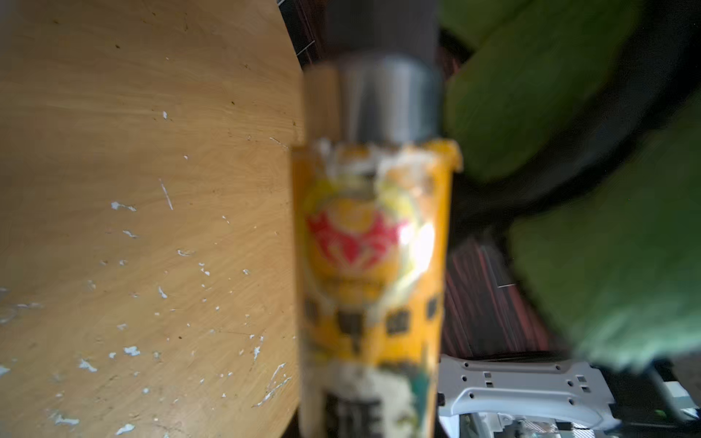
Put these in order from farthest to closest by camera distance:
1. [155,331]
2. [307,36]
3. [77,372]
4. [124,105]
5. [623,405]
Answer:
1. [307,36]
2. [623,405]
3. [124,105]
4. [155,331]
5. [77,372]

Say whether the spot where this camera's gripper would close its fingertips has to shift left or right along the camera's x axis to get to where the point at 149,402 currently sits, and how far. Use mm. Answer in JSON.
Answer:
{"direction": "left", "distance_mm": 168}

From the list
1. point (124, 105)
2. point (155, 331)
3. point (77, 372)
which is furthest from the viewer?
point (124, 105)

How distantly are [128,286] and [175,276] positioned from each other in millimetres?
35

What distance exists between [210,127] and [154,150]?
0.081 m

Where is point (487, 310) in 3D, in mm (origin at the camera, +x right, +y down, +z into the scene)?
(320, 206, 613)

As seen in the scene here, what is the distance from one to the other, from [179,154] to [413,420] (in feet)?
1.056

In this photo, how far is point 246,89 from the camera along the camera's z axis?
0.394 metres

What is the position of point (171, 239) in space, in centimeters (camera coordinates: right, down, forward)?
(-18.5, 1.6, 24.2)

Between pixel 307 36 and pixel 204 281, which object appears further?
pixel 307 36

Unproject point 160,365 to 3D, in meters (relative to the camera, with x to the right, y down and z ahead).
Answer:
(-0.169, 0.114, 0.208)

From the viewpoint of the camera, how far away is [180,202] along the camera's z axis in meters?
0.258

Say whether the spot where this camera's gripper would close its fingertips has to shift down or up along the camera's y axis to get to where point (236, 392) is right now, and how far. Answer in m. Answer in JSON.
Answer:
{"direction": "down", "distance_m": 0.117}

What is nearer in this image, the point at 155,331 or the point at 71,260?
the point at 71,260

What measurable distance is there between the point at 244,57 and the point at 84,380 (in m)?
0.430

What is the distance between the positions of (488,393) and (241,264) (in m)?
0.337

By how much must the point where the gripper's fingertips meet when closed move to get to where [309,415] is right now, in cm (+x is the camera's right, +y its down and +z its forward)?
(-1.2, -0.8, -3.8)

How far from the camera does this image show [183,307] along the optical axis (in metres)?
0.235

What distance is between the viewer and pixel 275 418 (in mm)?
286

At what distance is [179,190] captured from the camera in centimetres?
26.0

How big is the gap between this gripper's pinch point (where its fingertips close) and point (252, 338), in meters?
0.244

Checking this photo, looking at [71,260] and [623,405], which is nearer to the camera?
[71,260]

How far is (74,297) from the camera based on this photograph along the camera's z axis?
0.177 m

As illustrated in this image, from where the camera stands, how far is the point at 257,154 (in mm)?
375

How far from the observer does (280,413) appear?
0.293 meters

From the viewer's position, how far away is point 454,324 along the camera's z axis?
2.151ft

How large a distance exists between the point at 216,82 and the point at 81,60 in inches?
5.66
